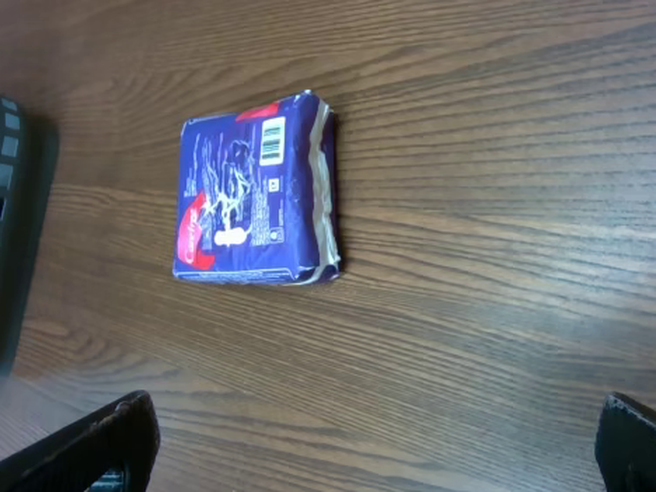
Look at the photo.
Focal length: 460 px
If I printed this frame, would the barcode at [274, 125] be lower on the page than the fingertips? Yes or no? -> No
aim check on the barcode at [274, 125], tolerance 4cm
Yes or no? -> No
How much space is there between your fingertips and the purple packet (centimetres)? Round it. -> 24
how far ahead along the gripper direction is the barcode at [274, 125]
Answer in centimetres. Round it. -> 24
